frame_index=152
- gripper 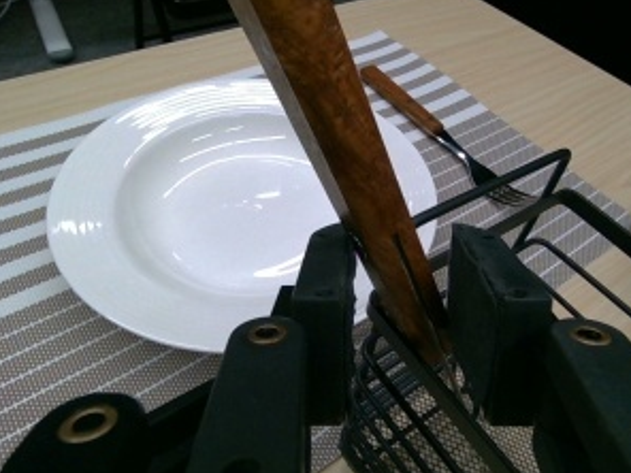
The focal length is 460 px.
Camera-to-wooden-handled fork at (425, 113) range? roughly 0.358 meters
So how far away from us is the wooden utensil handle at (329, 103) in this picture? roughly 0.064 meters
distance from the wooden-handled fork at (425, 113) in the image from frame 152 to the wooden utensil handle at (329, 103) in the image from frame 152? roughly 0.316 meters
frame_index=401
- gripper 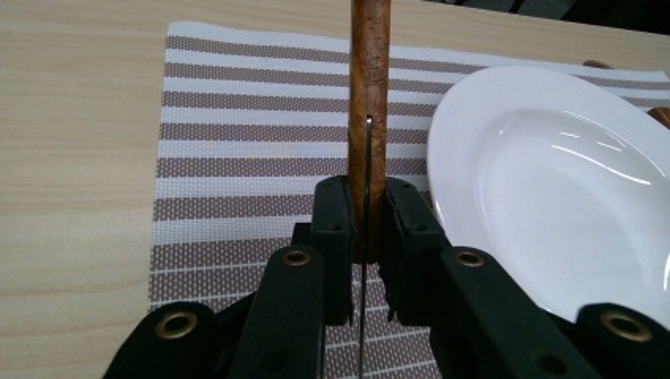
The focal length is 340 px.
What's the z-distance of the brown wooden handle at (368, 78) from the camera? roughly 0.090 meters
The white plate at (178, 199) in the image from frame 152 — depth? roughly 0.293 meters
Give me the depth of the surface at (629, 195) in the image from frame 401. roughly 0.217 meters
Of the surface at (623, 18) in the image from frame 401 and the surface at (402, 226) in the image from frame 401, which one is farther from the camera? the surface at (623, 18) in the image from frame 401
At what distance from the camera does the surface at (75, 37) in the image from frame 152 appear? roughly 1.648 meters
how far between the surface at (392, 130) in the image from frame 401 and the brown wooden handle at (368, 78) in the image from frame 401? roughly 0.128 meters
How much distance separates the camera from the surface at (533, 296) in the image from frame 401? roughly 0.170 meters
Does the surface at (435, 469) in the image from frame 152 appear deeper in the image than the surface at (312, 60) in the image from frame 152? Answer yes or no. yes
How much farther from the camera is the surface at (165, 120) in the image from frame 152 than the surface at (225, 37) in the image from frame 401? 0.085 meters
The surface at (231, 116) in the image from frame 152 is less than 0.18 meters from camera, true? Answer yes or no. no
